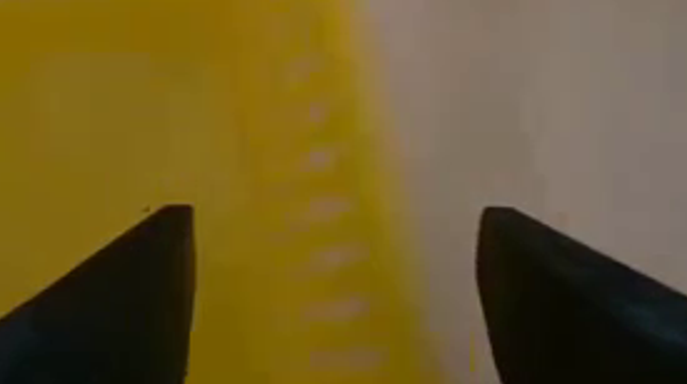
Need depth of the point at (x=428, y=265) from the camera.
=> Roughly 15.7 centimeters.
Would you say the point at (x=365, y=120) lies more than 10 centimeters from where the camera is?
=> Yes.
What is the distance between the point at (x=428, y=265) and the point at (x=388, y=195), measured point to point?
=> Roughly 1.5 centimeters.
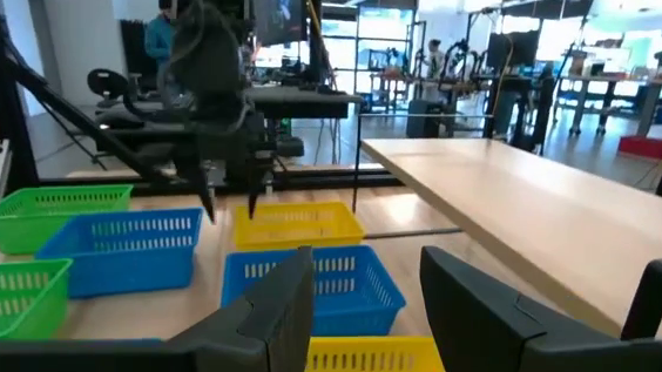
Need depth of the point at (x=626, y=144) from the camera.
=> Roughly 368.4 centimeters.
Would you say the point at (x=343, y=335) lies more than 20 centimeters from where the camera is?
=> Yes.
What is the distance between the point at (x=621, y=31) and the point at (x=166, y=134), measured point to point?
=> Roughly 398.6 centimeters.
